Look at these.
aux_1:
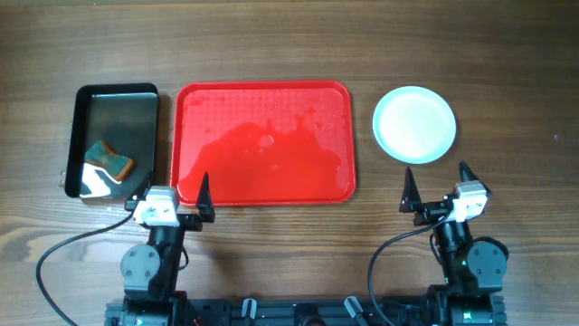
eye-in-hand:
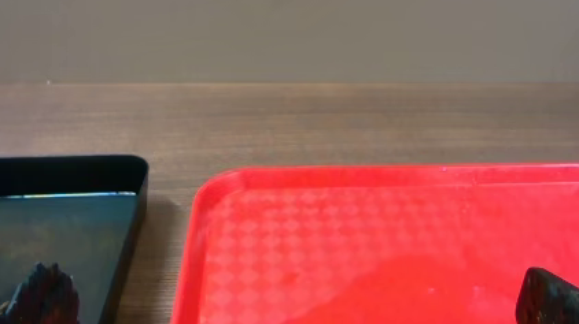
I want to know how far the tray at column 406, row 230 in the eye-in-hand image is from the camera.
About 361 mm.
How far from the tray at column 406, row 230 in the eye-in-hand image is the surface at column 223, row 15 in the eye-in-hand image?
About 355 mm.
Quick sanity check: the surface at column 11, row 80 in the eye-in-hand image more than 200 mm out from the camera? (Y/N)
Y.
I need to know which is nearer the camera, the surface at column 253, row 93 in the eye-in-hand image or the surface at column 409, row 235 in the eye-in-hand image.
The surface at column 409, row 235 in the eye-in-hand image.
